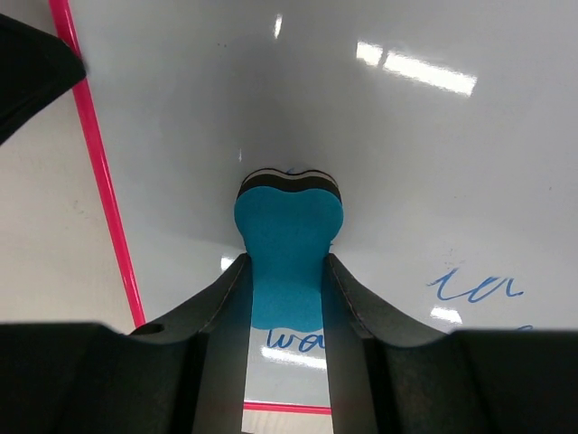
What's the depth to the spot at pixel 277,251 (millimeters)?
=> About 140 mm from the camera.
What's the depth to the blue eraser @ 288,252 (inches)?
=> Maybe 5.5 in.
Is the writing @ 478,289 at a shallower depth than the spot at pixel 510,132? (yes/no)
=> no
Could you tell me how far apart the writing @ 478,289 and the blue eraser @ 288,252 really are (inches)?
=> They're about 3.9 in apart.
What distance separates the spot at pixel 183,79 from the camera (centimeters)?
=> Somewhere near 12.6 cm.
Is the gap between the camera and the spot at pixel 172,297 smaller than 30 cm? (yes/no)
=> yes
